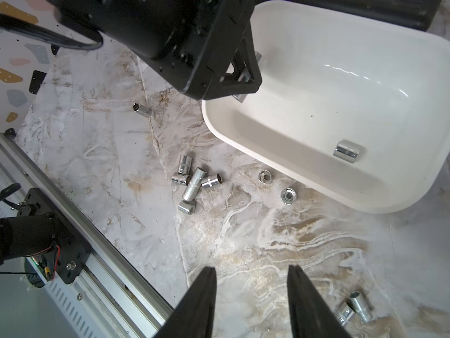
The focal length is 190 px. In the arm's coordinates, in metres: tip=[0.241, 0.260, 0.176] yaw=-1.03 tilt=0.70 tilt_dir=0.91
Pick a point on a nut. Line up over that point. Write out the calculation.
Nut: at (265, 176)
Going straight down, the gripper lands at: (289, 232)
Offset right in the image ≈ -0.029 m
Offset up in the image ≈ 0.068 m
Image right, in the arm's axes = (cos(yaw), sin(yaw)) = (cos(-1.03), sin(-1.03)) = (0.515, -0.857)
Image up, in the arm's axes = (-sin(yaw), cos(yaw)) = (0.857, 0.515)
Move = offset right * image right + offset up * image up = -0.029 * (0.515, -0.857) + 0.068 * (0.857, 0.515) = (0.043, 0.060) m
Goal = tip + move = (0.241, 0.260) + (0.043, 0.060) = (0.284, 0.320) m
Distance to move = sqrt(0.043^2 + 0.060^2) = 0.074 m
Lined up before the move (within 0.02 m)? 0.074 >= 0.02, so no
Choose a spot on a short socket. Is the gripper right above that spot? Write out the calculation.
Short socket: at (214, 180)
Going straight down, the gripper lands at: (289, 232)
Offset right in the image ≈ -0.101 m
Offset up in the image ≈ 0.065 m
Image right, in the arm's axes = (cos(yaw), sin(yaw)) = (cos(-1.03), sin(-1.03)) = (0.515, -0.857)
Image up, in the arm's axes = (-sin(yaw), cos(yaw)) = (0.857, 0.515)
Move = offset right * image right + offset up * image up = -0.101 * (0.515, -0.857) + 0.065 * (0.857, 0.515) = (0.004, 0.120) m
Goal = tip + move = (0.241, 0.260) + (0.004, 0.120) = (0.245, 0.380) m
Distance to move = sqrt(0.004^2 + 0.120^2) = 0.120 m
Lined up (within 0.02 m)? 0.120 >= 0.02, so no
